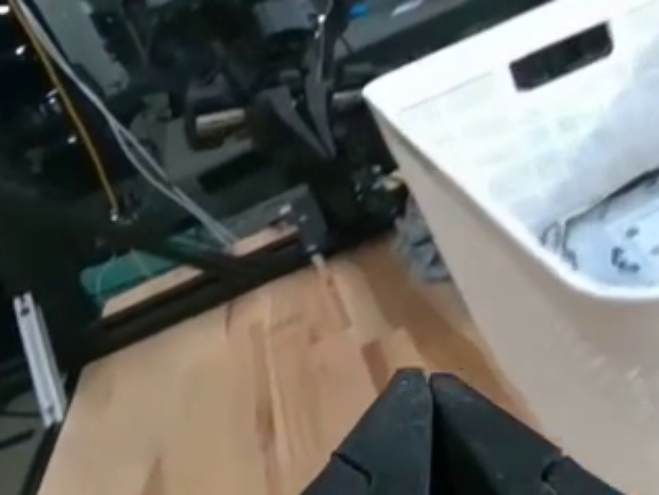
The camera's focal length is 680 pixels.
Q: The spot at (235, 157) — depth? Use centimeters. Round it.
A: 125 centimeters from the camera.
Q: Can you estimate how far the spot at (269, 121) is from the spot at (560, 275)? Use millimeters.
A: It comes to 453 millimeters.
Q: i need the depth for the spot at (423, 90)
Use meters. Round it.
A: I'd estimate 0.47 meters.
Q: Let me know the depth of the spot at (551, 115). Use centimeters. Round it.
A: I'd estimate 49 centimeters.
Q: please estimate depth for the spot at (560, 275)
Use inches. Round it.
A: 7 inches.
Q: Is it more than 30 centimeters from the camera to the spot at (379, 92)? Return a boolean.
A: True
